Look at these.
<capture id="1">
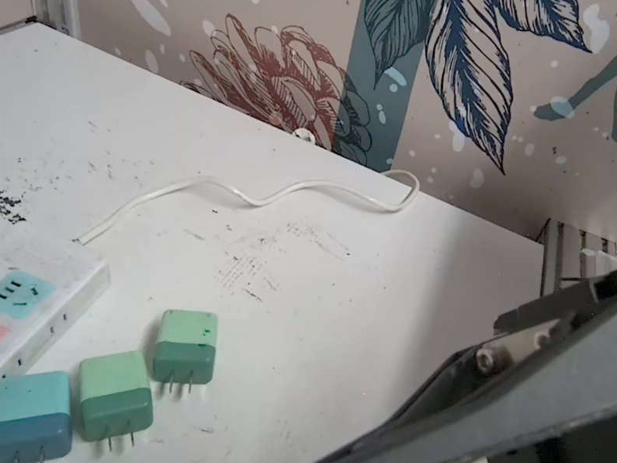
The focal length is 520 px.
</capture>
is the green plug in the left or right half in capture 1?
Left
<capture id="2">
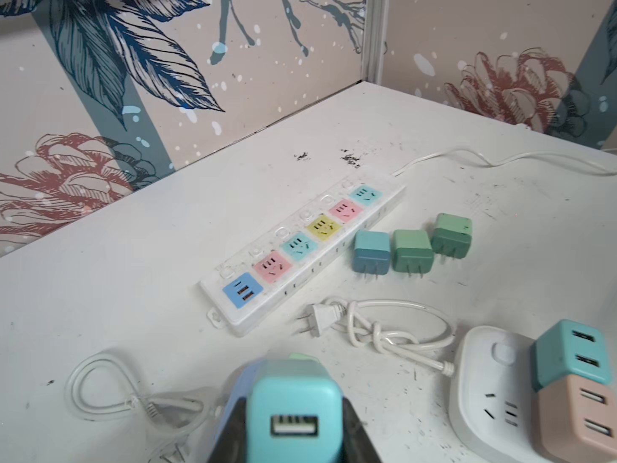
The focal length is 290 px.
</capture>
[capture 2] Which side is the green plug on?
Right
